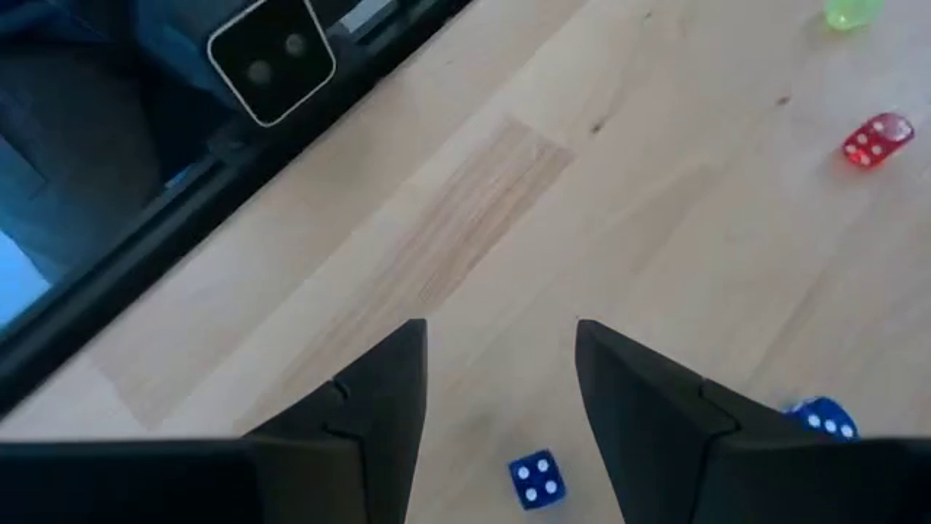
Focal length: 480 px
Which sits nearest the claw tips: the tiny blue cube located at [534, 475] or the small red die located at [888, 131]? Answer in a sentence.
Answer:
The closer one is the tiny blue cube.
